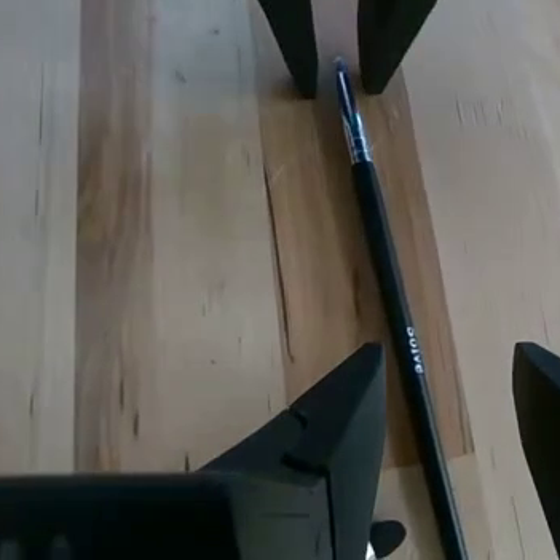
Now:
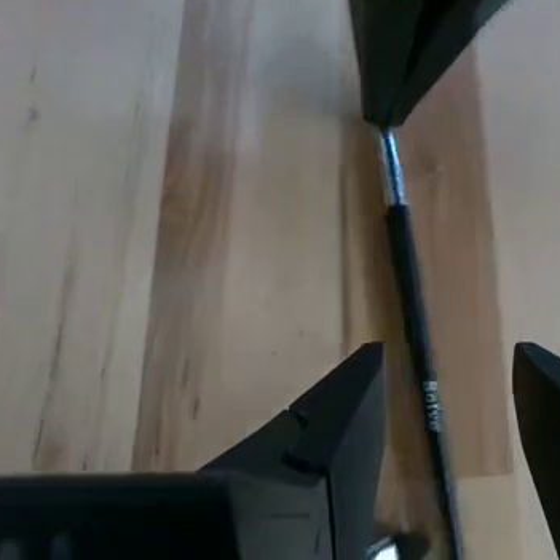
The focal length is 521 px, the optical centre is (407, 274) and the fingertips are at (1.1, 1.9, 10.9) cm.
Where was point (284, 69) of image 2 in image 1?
[194, 69]
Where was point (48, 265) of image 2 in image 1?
out of view
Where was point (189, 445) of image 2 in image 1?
[132, 468]
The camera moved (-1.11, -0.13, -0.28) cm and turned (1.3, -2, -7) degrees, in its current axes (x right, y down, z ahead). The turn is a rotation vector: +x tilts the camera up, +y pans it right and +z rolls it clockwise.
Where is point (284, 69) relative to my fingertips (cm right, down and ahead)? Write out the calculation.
Same point in image 1: (194, 69)
Lens distortion: small
With the camera's turn undone = (194, 69) rotated by (-1.3, 2, 7) degrees = (242, 62)
Disparity in x = 242 − 284 = -42 px
Pixels from centre = 242 − 407 = -165 px
Depth = (focal length × move right − pixels from centre × move ahead) / disparity = (521 × (-1.11) − (-165) × (-0.28)) / (-42) = (-578.31 − 46.2) / (-42) = -624.51 / (-42) = 14.9 cm
Right of the camera = (x − centre x) × depth / focal length = (284 − 407) × 14.9 / 521 = -3.5 cm
Down from the camera = (y − centre y) × depth / focal length = (69 − 274) × 14.9 / 521 = -5.9 cm
Offset = (right, down, depth) − fingertips = (-3.5, -5.9, 14.9) − (1.1, 1.9, 10.9) = (-4.6, -7.8, 4.0) cm
Between the fingers? no
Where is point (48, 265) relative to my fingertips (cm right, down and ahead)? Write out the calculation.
Same point in image 1: out of view, so can't triangulate
Depth by eye ≈ 11.5 cm
Right of the camera = (x − centre x) × depth / focal length = (48 − 407) × 11.5 / 521 = -7.9 cm
Down from the camera = (y − centre y) × depth / focal length = (265 − 274) × 11.5 / 521 = -0.2 cm
Offset = (right, down, depth) − fingertips = (-7.9, -0.2, 11.5) − (1.1, 1.9, 10.9) = (-9.0, -2.1, 0.6) cm
Between the fingers? no
